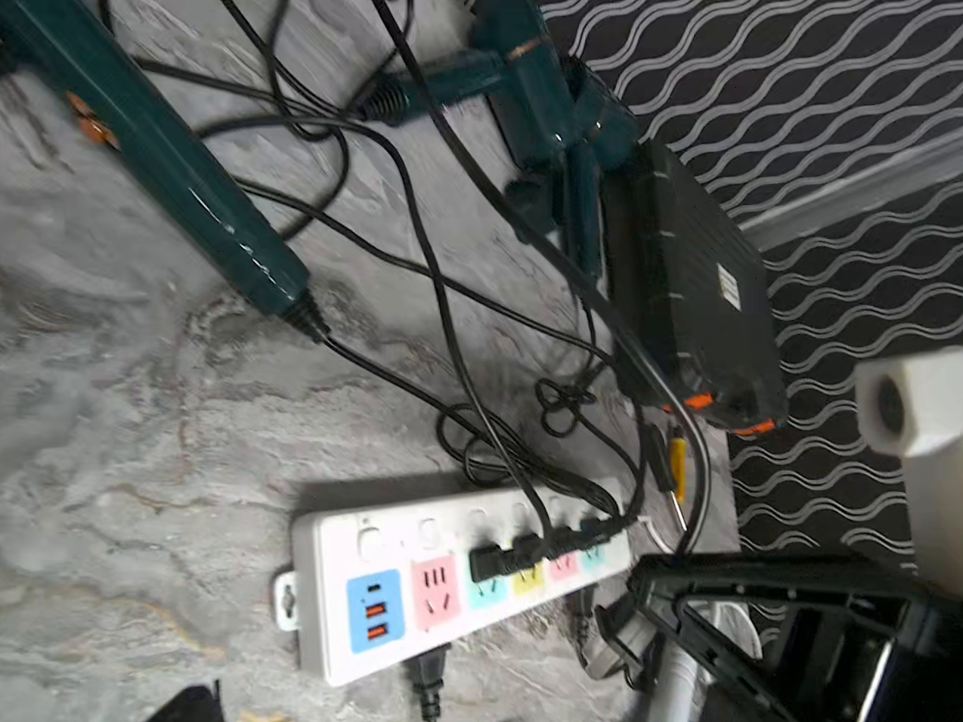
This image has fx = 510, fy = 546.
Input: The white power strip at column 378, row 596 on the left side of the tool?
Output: yep
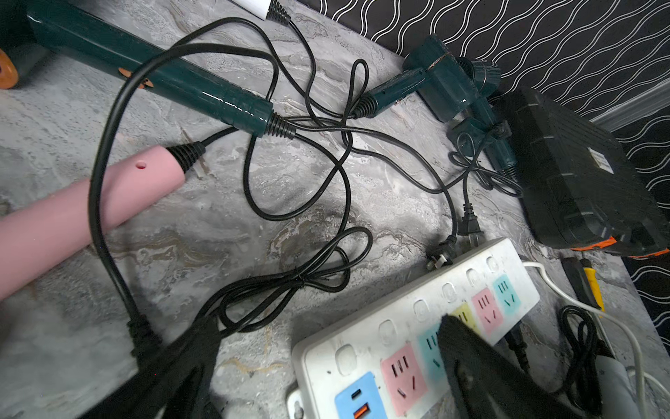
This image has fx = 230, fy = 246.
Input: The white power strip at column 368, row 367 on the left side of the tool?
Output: nope
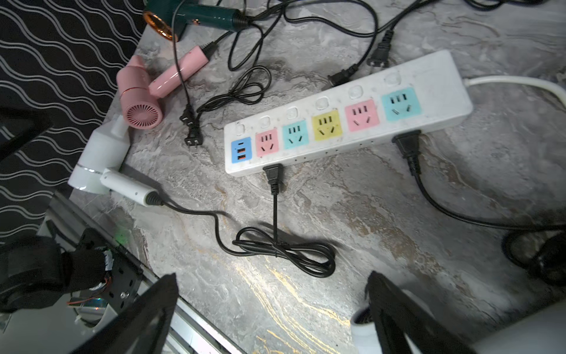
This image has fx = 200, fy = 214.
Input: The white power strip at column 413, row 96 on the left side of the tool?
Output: nope
